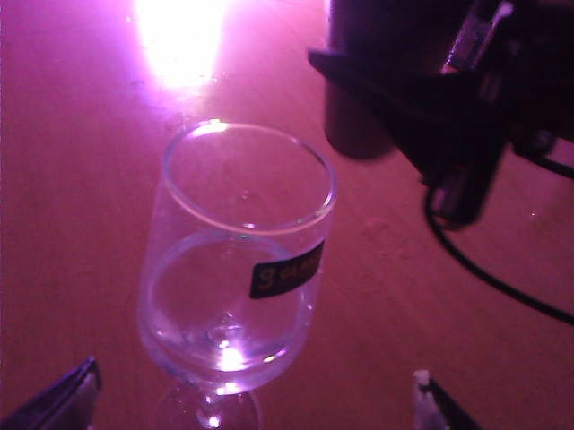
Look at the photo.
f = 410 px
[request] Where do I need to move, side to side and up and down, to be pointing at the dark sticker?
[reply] Right by 0.3 cm; up by 0.2 cm
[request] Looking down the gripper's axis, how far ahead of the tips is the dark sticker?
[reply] 3.5 cm
